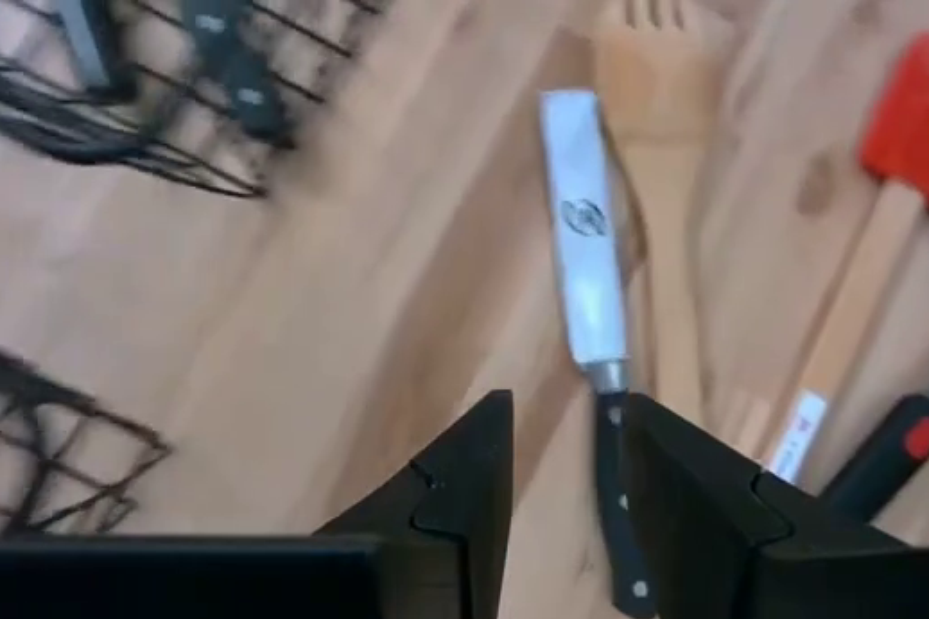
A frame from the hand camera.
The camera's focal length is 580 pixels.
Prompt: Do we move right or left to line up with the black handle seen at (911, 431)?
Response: Right.

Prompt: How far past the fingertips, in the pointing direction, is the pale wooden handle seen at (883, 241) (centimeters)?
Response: 19.1 centimeters.

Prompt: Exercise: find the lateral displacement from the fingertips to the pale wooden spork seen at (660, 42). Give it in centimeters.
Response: Right 6.1 centimeters.

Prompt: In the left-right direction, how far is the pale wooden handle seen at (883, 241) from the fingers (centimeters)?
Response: Right 17.4 centimeters.

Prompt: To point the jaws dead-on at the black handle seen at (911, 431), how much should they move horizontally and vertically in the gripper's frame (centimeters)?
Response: Right 16.8 centimeters, down 7.7 centimeters.

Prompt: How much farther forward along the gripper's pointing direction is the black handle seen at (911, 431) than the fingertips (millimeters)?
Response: 132 millimeters.

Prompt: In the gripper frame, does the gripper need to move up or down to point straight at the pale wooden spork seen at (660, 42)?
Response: Up.

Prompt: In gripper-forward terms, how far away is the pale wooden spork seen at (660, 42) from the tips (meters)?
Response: 0.222 meters.

